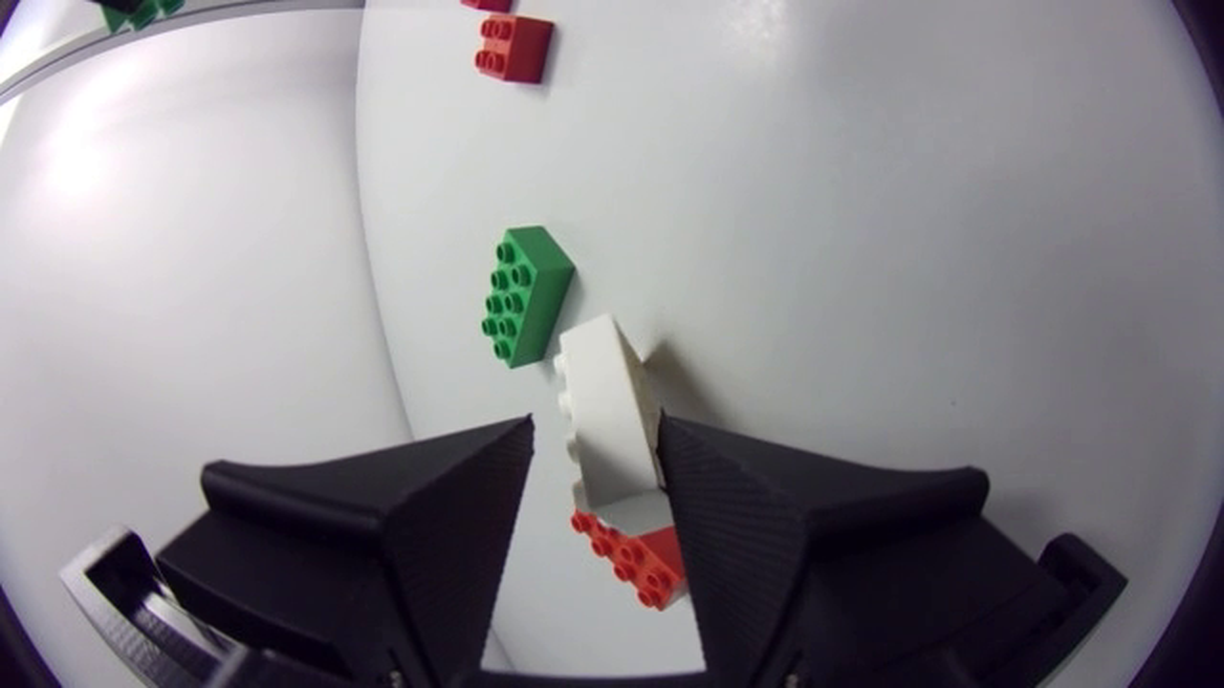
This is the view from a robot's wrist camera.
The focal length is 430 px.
<question>How wide do my fingers need to spread to hold the small green square plastic brick at (532, 274) in cm? No need to be exact.</question>
<answer>3</answer>
<question>How much does the small green square plastic brick at (532, 274) measure along its longest side in cm? No need to be exact.</question>
<answer>6</answer>
